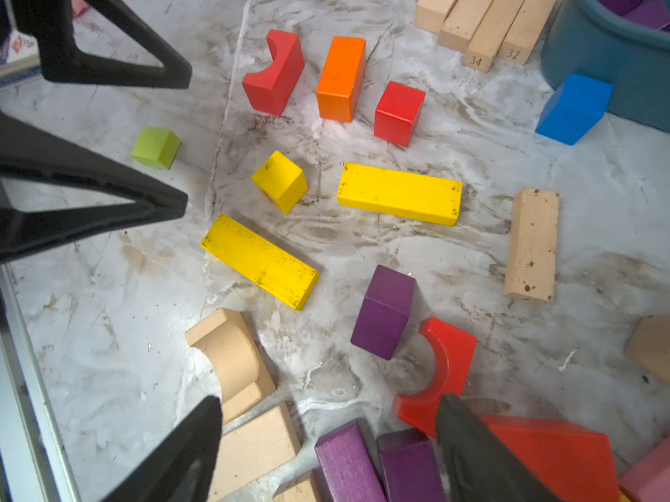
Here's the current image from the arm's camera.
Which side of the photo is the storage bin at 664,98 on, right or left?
right
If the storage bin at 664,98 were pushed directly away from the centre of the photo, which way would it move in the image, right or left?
right
